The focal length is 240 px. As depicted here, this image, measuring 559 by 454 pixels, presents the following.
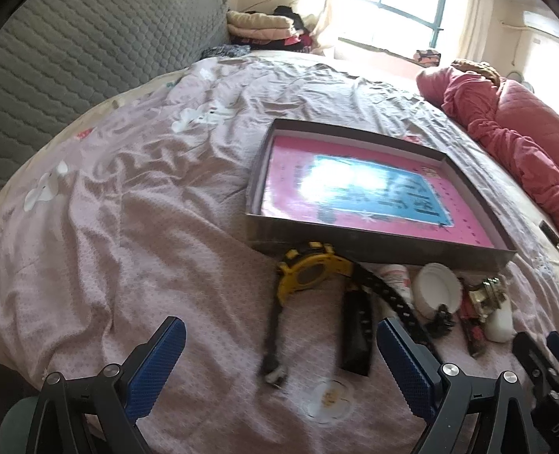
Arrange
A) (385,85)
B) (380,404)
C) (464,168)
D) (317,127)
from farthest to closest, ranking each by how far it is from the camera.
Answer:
(385,85)
(464,168)
(317,127)
(380,404)

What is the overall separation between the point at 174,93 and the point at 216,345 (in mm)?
546

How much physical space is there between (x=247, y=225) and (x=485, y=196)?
44.3cm

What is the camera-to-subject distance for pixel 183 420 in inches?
3.95

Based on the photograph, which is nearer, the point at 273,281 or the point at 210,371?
the point at 210,371

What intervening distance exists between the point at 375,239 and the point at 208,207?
154 millimetres

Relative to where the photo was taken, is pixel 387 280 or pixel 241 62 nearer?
pixel 387 280

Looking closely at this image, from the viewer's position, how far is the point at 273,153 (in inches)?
12.02

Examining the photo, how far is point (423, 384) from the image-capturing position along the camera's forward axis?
0.056m

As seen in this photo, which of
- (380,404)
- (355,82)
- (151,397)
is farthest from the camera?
(355,82)

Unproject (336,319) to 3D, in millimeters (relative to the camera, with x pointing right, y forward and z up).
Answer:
(42, 160, -66)

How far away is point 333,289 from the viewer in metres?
0.179

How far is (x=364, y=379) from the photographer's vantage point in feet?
0.416

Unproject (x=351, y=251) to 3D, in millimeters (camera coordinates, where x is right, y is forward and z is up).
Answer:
(60, 192, -20)

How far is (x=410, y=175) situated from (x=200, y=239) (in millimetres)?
295

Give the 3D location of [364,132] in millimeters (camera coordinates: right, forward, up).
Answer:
(130, 337, 150)

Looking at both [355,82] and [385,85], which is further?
[385,85]

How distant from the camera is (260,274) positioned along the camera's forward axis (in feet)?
0.588

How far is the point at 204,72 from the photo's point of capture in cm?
62.5

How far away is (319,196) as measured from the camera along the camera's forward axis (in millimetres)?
248

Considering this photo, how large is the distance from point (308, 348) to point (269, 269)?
6.8cm

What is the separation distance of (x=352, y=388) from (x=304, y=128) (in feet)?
1.101

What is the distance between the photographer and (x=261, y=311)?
0.521ft
